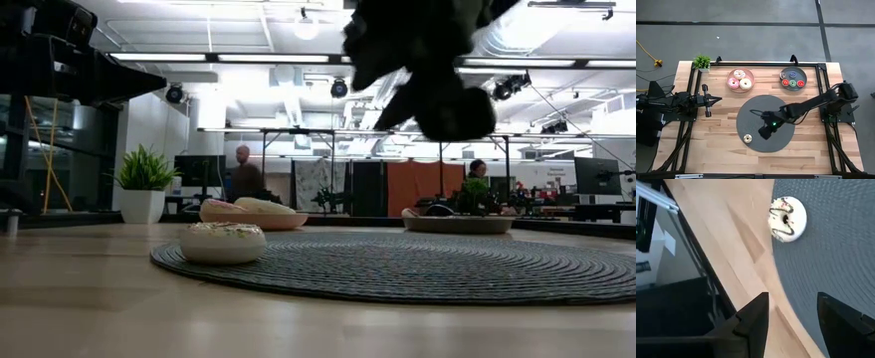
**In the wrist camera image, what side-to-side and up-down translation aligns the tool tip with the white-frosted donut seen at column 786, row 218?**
The move is 0.0 inches left and 1.5 inches up.

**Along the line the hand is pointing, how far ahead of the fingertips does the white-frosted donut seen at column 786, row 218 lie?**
Around 4.6 inches forward.

